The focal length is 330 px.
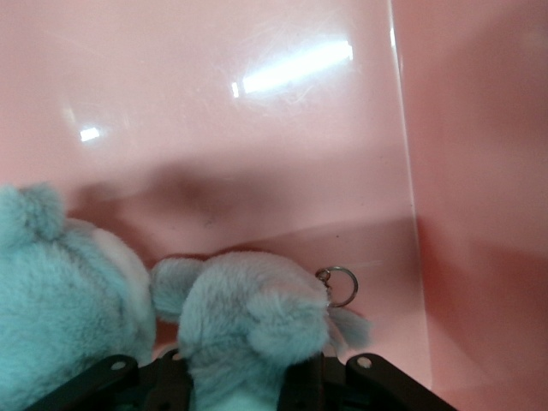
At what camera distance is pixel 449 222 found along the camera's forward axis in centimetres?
13.7

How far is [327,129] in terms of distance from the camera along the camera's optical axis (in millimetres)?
157

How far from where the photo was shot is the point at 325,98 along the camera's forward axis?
0.505ft

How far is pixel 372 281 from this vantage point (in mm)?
176

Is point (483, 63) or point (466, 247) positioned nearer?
point (483, 63)

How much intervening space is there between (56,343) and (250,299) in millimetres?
69

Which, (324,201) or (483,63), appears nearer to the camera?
(483,63)

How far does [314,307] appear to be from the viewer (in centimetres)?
11.5

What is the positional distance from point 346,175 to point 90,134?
128mm

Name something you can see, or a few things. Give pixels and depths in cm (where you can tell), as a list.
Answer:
- small metal key ring (340,284)
- plush toy (248,321): 11.6 cm

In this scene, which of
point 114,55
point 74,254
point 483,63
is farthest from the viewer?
point 114,55

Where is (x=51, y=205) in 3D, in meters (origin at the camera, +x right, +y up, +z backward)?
(-0.086, 0.001, -0.127)

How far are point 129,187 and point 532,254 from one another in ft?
0.553

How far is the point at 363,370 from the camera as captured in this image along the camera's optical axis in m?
0.105

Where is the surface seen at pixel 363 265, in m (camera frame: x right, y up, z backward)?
(0.046, -0.031, -0.174)

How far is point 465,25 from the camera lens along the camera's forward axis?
0.333ft

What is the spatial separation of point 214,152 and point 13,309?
99 millimetres

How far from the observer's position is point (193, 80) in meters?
0.154
